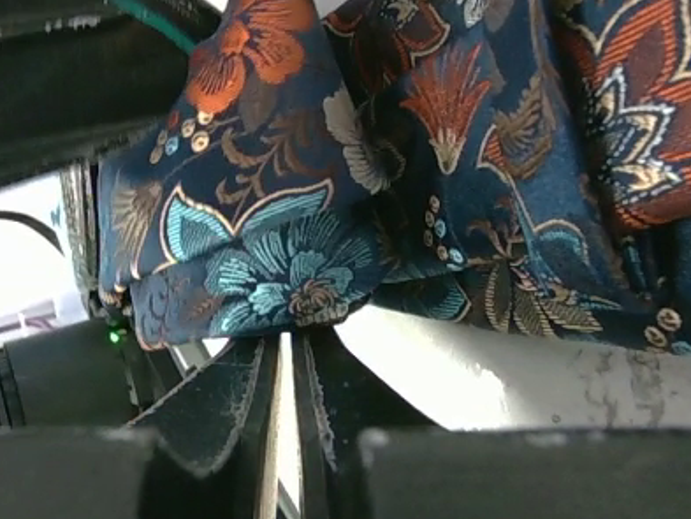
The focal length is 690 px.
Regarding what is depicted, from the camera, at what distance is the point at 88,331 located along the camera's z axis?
1.104ft

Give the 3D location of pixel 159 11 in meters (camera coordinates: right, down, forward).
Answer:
(-0.034, -0.045, 0.119)

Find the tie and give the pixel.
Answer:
[582,102]

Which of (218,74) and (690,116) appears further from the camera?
(218,74)

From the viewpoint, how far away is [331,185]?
104 millimetres

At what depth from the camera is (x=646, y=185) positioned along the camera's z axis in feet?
0.24

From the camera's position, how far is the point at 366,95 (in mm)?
123

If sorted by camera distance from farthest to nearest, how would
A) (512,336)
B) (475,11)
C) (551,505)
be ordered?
(512,336) > (475,11) > (551,505)

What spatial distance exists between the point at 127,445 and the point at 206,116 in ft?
0.28

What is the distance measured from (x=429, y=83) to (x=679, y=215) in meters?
0.04

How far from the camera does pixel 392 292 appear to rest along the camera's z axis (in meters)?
0.13

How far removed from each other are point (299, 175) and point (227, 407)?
0.04 meters

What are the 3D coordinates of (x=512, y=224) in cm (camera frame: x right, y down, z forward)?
(2.2, -0.5, 9.3)

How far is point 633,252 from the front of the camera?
0.08 meters

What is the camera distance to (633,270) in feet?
0.26

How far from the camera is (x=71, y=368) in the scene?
1.050 feet

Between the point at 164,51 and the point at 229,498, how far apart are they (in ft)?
0.32

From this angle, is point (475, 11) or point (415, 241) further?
point (415, 241)
